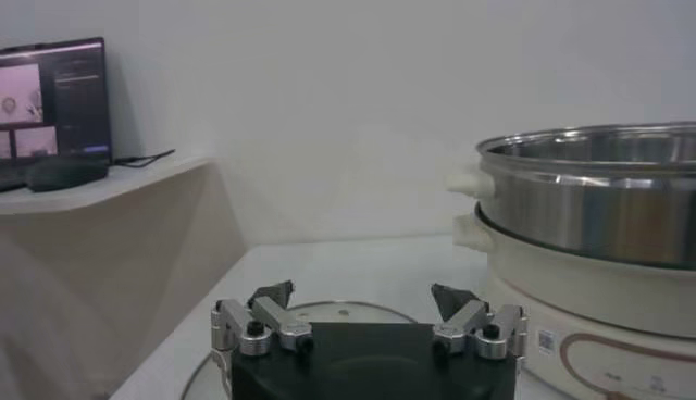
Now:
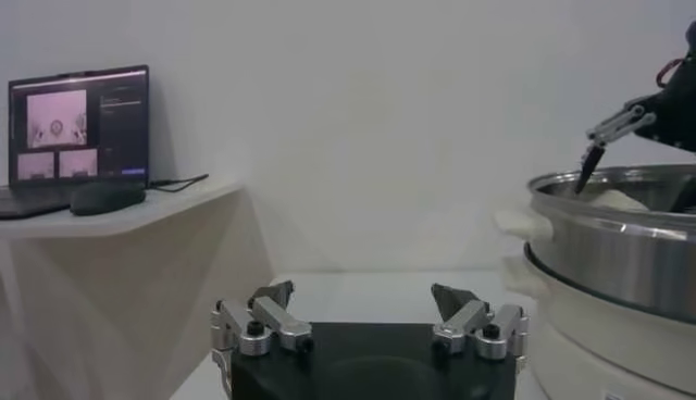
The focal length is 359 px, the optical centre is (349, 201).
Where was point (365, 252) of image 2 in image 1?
[335, 222]
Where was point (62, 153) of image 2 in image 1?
[18, 132]
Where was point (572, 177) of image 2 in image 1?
[520, 140]
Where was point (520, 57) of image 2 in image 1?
[480, 23]
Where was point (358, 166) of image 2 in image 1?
[325, 137]
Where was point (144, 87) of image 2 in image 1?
[100, 60]
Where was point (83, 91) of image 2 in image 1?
[35, 66]
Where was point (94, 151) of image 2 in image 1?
[52, 129]
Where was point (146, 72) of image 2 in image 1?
[101, 44]
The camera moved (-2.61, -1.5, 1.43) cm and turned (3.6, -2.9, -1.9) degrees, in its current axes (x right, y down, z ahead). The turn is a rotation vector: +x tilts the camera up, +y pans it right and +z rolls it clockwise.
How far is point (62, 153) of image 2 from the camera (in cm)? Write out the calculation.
Match in image 1: (18, 132)
Lens distortion: small
Corrected for the turn = (18, 132) rotated by (-3.6, 2.9, 1.9) degrees = (55, 148)
Parallax in x = 55 - 62 = -7 px, too small to triangulate
Depth ~ 75.1 cm
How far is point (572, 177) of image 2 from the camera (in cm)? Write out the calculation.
Match in image 1: (520, 140)
Lens distortion: small
Corrected for the turn = (520, 140) rotated by (-3.6, 2.9, 1.9) degrees = (543, 168)
Parallax in x = 543 - 572 = -29 px
Pixels from centre = 543 - 349 = 194 px
Depth = (focal length * move right - pixels from centre * move ahead) / parallax = (359 * (-2.61) - 194 * 1.43) / (-29) = (-936.99 - 277.42) / (-29) = -1214.41 / (-29) = 41.9 cm
